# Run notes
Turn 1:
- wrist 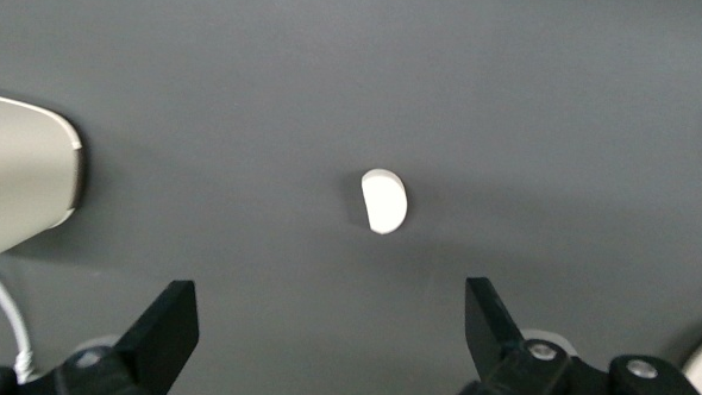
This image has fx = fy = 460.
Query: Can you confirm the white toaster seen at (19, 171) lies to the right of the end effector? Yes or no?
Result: no
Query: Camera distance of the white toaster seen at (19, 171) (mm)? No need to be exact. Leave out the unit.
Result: 411
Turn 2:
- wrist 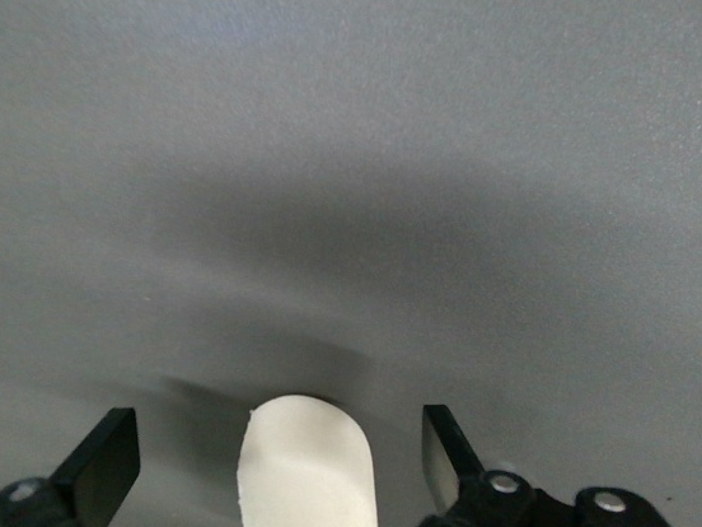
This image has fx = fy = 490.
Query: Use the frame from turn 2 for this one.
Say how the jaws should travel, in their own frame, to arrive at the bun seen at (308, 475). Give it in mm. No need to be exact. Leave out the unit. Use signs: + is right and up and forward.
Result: 9, -1, -21
